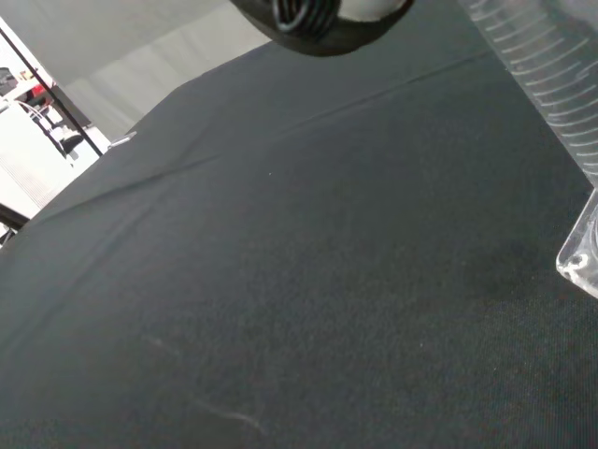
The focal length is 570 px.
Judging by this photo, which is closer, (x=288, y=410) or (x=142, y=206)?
(x=288, y=410)

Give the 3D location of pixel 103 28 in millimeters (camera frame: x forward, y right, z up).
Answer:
(1927, -663, 659)

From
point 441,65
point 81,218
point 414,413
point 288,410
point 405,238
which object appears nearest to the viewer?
point 414,413

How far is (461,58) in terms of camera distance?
1.268ft

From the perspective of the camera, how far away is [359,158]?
342mm

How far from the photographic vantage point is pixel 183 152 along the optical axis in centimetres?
56.0

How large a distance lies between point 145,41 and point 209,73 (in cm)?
120.4

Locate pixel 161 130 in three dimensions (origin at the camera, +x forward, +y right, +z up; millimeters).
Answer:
(691, -170, 115)

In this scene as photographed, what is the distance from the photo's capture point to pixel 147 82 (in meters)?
2.038

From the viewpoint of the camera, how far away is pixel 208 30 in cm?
178.7

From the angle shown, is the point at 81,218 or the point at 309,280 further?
the point at 81,218

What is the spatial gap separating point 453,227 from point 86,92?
7.196 feet

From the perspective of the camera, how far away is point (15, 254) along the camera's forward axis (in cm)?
57.4

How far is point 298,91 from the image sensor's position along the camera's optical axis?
526mm

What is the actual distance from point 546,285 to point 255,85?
492 mm

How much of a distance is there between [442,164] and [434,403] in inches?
5.69

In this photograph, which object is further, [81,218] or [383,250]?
[81,218]

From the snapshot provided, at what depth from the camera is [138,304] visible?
337 mm

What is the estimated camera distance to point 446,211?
0.253m

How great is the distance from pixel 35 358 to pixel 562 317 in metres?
0.301

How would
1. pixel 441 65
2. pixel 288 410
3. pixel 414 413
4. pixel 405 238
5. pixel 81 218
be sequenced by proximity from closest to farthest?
1. pixel 414 413
2. pixel 288 410
3. pixel 405 238
4. pixel 441 65
5. pixel 81 218

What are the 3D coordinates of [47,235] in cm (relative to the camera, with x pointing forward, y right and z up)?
(57.0, -25.2, -1.0)

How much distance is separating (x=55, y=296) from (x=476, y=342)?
0.333 metres
